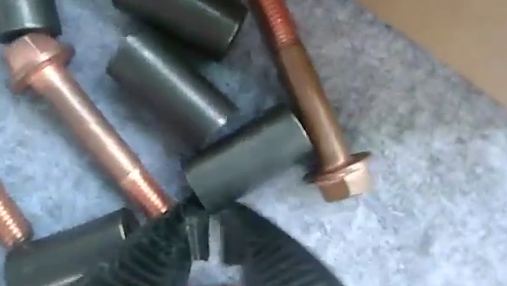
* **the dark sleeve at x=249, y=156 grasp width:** 16 mm
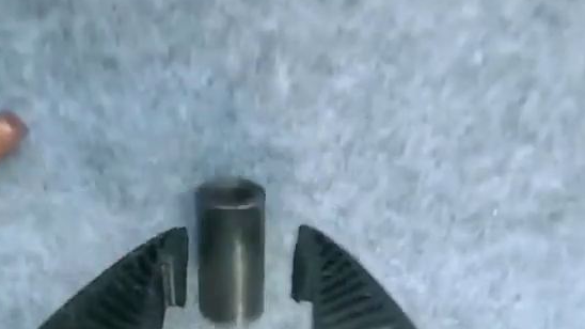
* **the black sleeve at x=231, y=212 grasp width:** 16 mm
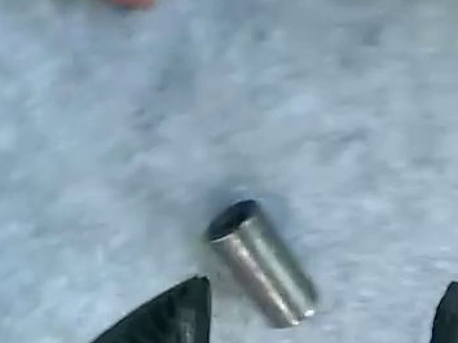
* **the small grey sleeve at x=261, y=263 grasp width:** 18 mm
